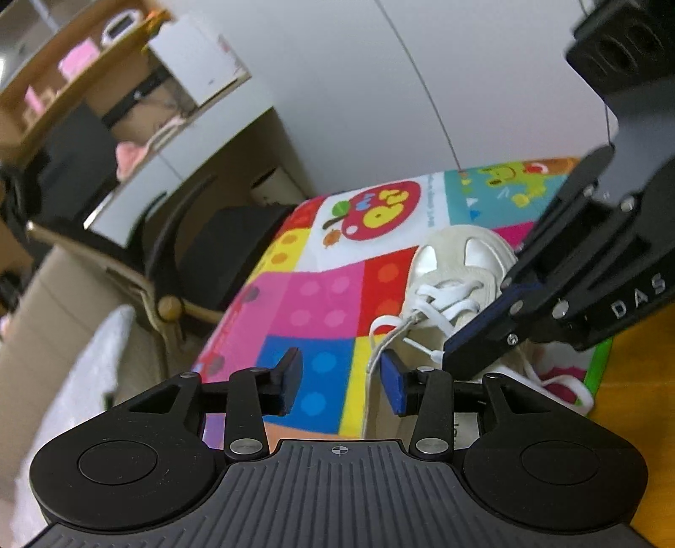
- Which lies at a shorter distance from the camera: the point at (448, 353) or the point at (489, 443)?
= point at (489, 443)
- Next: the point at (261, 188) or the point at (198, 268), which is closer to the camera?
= point at (198, 268)
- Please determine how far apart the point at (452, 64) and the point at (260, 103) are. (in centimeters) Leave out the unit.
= 82.7
